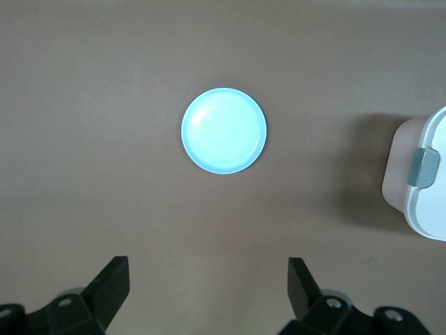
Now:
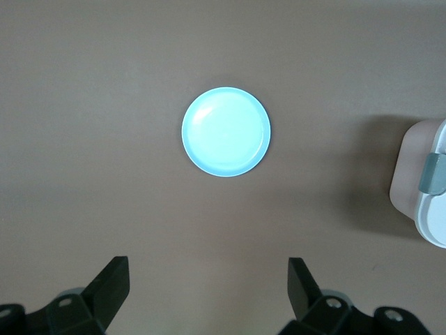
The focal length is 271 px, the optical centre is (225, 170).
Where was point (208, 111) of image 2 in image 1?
[207, 111]
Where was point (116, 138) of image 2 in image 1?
[118, 138]
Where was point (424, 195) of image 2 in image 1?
[412, 188]
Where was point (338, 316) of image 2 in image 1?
on the gripper
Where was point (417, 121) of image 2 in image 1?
[407, 119]
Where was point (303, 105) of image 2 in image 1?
[297, 105]
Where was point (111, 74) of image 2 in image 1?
[113, 76]
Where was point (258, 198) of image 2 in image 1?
[256, 195]
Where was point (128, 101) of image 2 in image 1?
[129, 102]
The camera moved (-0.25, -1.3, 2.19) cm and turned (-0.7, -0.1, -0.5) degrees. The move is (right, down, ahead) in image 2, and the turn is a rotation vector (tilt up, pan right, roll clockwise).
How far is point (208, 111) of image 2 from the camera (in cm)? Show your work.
Same point in image 1: (207, 111)
Lens distortion: small
Without the rotation = (207, 111) rotated by (0.7, 0.1, 0.5) degrees = (208, 107)
Parallax in y = 107 - 111 = -4 px, too small to triangulate
Estimated depth ≈ 56.7 cm
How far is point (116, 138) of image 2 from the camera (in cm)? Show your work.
Same point in image 1: (118, 138)
Lens distortion: small
Without the rotation = (118, 138) rotated by (0.7, 0.1, 0.5) degrees = (119, 134)
Parallax in y = 134 - 138 = -4 px, too small to triangulate
Estimated depth ≈ 59.7 cm
